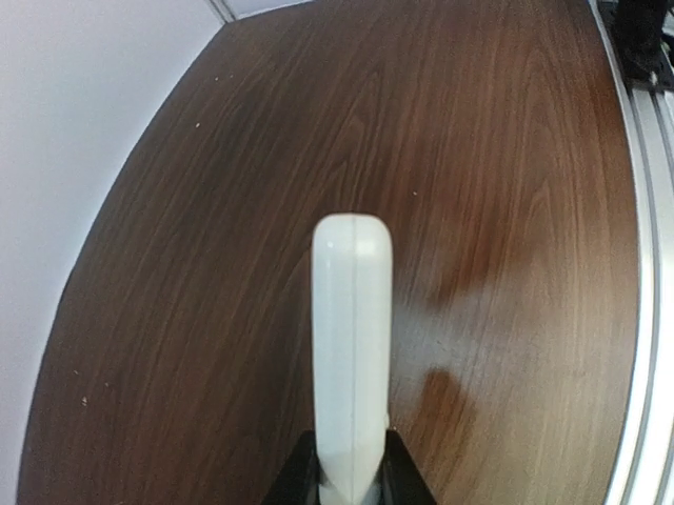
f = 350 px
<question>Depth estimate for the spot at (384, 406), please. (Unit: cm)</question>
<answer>7.4 cm.</answer>
